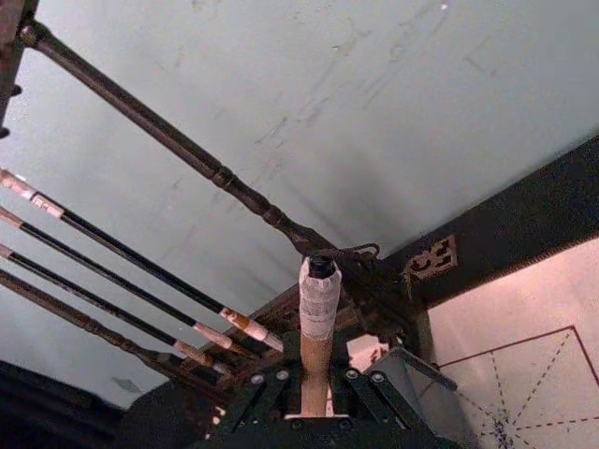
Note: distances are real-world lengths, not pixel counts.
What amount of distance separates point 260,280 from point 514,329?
0.995ft

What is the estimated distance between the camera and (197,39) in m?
0.28

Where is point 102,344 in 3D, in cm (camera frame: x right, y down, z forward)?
(-36.8, 22.6, 69.0)

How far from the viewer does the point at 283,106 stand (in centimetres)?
31.1

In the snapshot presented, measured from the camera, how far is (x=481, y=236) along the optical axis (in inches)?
12.24

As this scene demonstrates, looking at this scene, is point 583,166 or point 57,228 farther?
point 57,228

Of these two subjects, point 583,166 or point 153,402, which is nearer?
point 583,166

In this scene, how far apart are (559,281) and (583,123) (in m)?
0.13

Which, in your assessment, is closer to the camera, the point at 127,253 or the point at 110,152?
the point at 127,253

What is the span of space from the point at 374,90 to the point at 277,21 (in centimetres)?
8.9

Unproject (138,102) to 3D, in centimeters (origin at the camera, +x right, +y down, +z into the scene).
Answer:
(-9.1, -7.0, 20.9)

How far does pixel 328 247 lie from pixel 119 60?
235 mm

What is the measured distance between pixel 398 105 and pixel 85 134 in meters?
0.30

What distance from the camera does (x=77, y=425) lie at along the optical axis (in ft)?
2.78

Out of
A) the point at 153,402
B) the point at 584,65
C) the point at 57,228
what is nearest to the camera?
the point at 584,65

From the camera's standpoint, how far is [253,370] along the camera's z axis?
1.202 feet

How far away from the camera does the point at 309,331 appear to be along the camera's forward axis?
14.3 cm

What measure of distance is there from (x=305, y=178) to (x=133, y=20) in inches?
7.55

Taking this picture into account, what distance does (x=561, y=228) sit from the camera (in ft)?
0.84

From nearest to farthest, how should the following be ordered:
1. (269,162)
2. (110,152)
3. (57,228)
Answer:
1. (269,162)
2. (110,152)
3. (57,228)

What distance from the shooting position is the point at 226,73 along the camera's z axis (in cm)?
29.9

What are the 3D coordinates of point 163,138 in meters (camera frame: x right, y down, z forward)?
(-0.078, -0.050, 0.214)

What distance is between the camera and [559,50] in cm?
25.1
